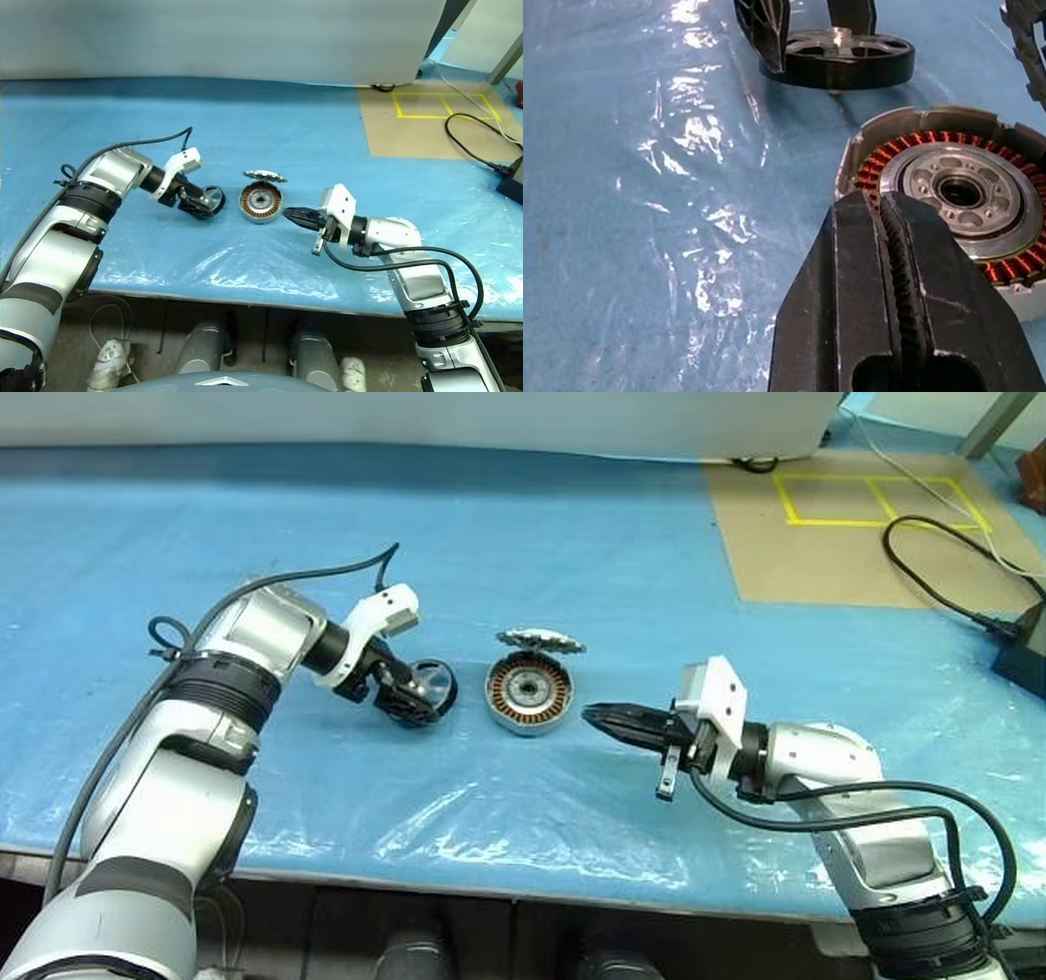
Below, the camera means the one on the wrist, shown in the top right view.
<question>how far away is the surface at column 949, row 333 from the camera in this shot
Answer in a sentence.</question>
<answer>The surface at column 949, row 333 is at a depth of 63 millimeters.</answer>
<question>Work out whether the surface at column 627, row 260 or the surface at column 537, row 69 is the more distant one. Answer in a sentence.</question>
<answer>Of the surface at column 627, row 260 and the surface at column 537, row 69, the one with the larger depth is the surface at column 537, row 69.</answer>
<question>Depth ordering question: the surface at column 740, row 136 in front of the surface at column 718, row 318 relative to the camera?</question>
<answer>no</answer>
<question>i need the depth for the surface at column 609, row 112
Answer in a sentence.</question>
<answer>As far as I can tell, the surface at column 609, row 112 is 263 millimeters from the camera.</answer>
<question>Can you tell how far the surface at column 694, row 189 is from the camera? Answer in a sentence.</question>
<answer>The camera is separated from the surface at column 694, row 189 by 225 millimeters.</answer>
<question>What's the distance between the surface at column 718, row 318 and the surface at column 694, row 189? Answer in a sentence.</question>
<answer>Taking depth into account, the surface at column 718, row 318 and the surface at column 694, row 189 are 63 millimeters apart.</answer>
